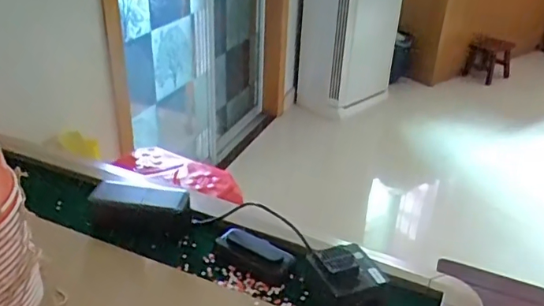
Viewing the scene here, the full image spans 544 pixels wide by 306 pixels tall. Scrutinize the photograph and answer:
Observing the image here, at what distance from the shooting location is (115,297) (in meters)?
0.568

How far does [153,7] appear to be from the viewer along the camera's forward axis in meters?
1.868

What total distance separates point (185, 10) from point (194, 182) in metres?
1.155

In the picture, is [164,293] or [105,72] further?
[105,72]

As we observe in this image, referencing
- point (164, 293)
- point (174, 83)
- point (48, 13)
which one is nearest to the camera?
point (164, 293)

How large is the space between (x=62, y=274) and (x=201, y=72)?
173.4 centimetres

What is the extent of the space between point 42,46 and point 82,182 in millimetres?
850

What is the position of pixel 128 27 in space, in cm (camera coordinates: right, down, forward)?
(-46.5, -40.6, 166.4)

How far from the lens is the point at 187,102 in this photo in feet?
7.659

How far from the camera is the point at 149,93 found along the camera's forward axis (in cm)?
189.3

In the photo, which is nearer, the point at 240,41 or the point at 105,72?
the point at 105,72

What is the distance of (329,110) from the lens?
2.946m

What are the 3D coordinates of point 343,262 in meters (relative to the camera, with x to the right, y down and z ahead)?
(0.081, 0.125, 0.587)

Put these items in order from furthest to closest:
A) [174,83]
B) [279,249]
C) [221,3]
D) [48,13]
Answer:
[221,3] > [174,83] > [48,13] > [279,249]

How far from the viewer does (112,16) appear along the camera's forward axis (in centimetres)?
144.5

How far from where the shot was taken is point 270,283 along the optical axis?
2.060 feet

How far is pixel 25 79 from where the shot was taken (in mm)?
1510

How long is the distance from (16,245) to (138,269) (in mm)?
143

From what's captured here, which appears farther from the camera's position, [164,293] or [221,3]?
[221,3]

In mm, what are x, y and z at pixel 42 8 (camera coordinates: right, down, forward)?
(-629, -397, 1415)

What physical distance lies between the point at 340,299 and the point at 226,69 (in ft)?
6.850

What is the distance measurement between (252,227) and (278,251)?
69 millimetres

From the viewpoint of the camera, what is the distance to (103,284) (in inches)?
23.14
